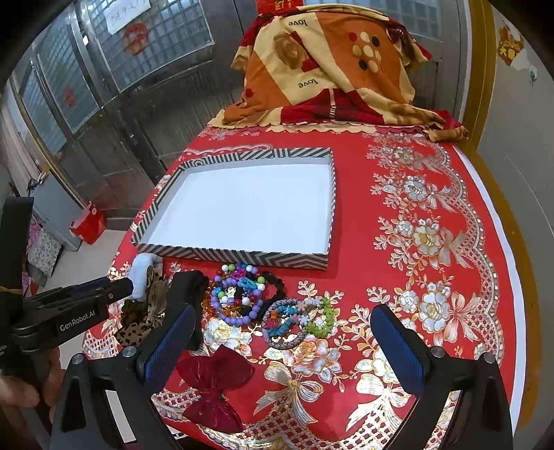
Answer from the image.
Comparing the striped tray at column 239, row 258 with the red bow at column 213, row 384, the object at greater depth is the striped tray.
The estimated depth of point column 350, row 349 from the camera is twenty-one centimetres.
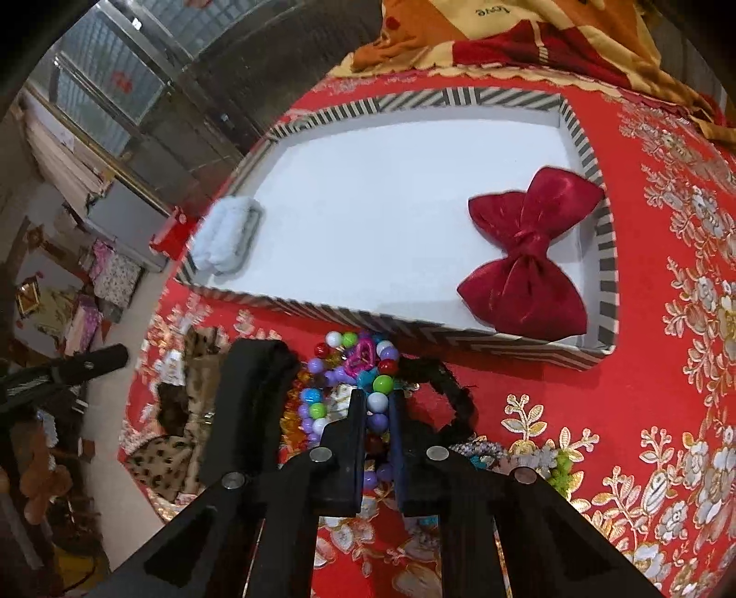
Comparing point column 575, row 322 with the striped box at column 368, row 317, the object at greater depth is the striped box at column 368, row 317.
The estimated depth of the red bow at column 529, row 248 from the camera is thirteen centimetres.
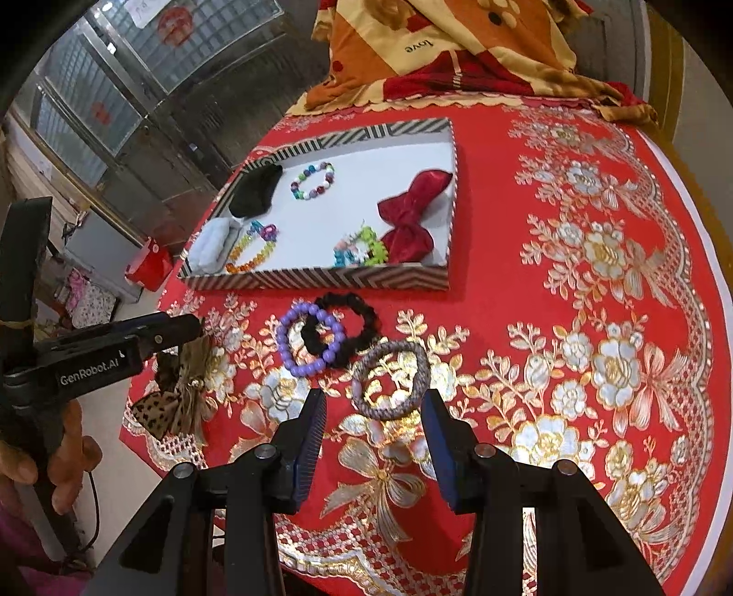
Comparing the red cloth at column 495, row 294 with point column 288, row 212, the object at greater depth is point column 288, row 212.
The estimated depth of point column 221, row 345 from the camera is twenty-seven centimetres.
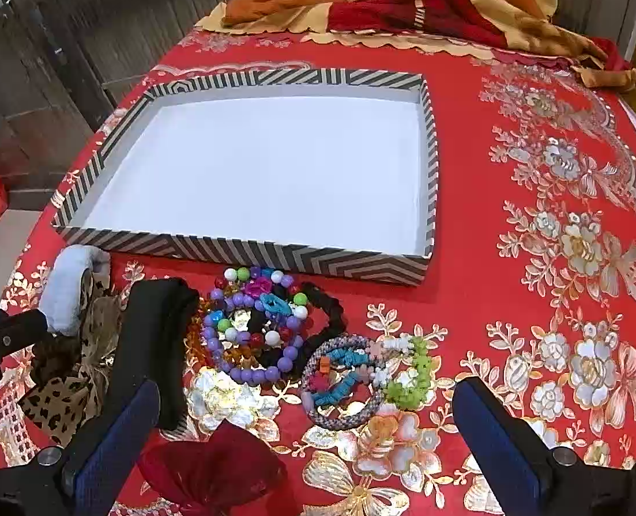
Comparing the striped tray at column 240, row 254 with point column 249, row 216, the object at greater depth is point column 249, row 216.
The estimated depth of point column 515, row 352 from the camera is twenty-one centimetres.
